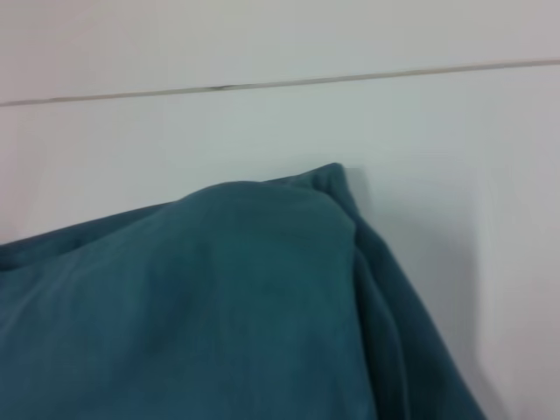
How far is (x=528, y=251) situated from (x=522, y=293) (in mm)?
20

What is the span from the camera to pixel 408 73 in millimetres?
300

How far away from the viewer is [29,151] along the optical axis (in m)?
0.335

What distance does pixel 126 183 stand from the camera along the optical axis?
12.15 inches

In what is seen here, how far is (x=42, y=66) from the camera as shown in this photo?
0.367m

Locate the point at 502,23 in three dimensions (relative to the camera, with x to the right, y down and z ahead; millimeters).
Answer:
(122, -107, 301)

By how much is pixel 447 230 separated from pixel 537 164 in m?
0.056

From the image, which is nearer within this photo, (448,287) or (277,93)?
(448,287)

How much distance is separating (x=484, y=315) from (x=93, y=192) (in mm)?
220

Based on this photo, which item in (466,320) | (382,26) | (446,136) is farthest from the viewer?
(382,26)

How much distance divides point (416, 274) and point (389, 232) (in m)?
0.025

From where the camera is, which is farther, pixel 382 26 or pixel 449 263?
pixel 382 26

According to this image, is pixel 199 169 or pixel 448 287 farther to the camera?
pixel 199 169

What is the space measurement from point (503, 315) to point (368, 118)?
0.124 meters

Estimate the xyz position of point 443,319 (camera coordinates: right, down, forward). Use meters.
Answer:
(0.071, 0.048, 0.238)

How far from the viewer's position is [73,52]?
0.367 m

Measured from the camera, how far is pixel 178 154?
0.310 meters

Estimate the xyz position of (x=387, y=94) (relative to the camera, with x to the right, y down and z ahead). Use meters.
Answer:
(0.057, -0.066, 0.297)

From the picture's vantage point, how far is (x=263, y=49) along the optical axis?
0.332 metres

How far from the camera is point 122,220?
0.962ft

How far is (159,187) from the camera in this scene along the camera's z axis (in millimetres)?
302

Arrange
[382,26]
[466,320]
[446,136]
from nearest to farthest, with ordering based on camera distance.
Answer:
[466,320], [446,136], [382,26]

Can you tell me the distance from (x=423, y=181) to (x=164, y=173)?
0.145 metres
